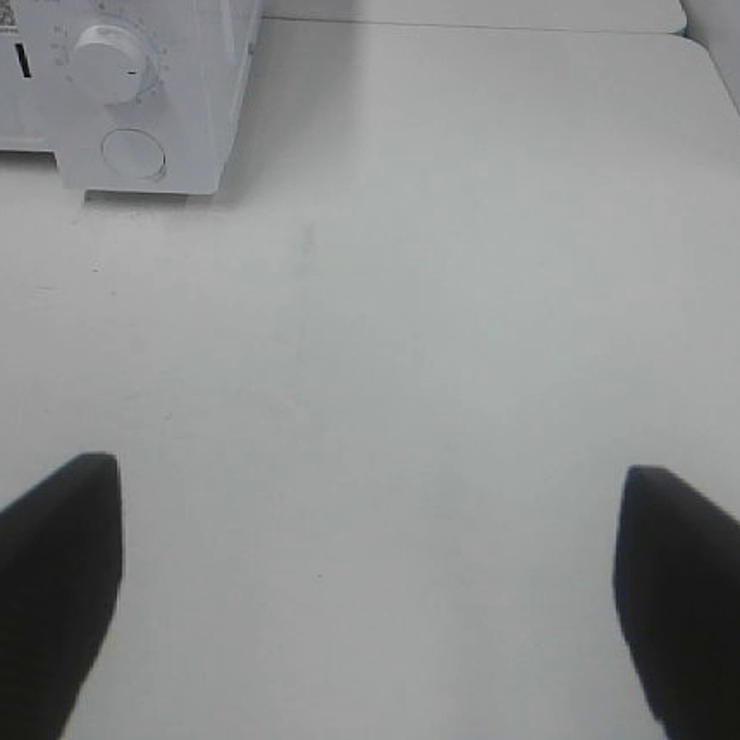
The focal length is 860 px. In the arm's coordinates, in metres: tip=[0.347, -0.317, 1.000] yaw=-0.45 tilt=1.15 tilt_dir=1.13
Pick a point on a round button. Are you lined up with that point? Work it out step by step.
Round button: pixel (131, 150)
Spot straight below the gripper: below the picture
Error right in the picture: about -0.138 m
Error up in the picture: about 0.344 m
Picture right, in the arm's axes = (cos(yaw), sin(yaw)) = (cos(-0.45), sin(-0.45)) = (0.900, -0.435)
Picture up, in the arm's axes = (-sin(yaw), cos(yaw)) = (0.435, 0.900)
Move = error right * picture right + error up * picture up = -0.138 * (0.900, -0.435) + 0.344 * (0.435, 0.900) = (0.025, 0.370) m
Target = tip + move = (0.347, -0.317) + (0.025, 0.370) = (0.372, 0.053) m
Distance to move = sqrt(0.025^2 + 0.370^2) = 0.371 m
Lined up (within 0.02 m)? 0.371 >= 0.02, so no
